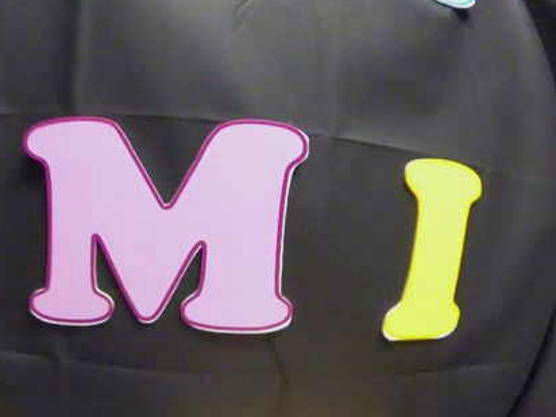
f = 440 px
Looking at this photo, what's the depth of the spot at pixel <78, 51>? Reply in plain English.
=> The camera sees the spot at pixel <78, 51> at a depth of 47.9cm.
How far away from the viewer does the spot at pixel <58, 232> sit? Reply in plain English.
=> The distance from the camera to the spot at pixel <58, 232> is 48.8cm.
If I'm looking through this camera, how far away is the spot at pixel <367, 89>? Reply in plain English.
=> Seen from the camera, the spot at pixel <367, 89> lies at a depth of 59.1cm.
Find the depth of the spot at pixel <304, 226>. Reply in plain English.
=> Seen from the camera, the spot at pixel <304, 226> lies at a depth of 57.3cm.
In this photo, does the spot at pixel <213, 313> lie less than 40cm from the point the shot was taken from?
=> No
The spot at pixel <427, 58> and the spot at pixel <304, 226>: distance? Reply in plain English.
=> Measured in 3D, the distance from the spot at pixel <427, 58> to the spot at pixel <304, 226> is 36.8cm.
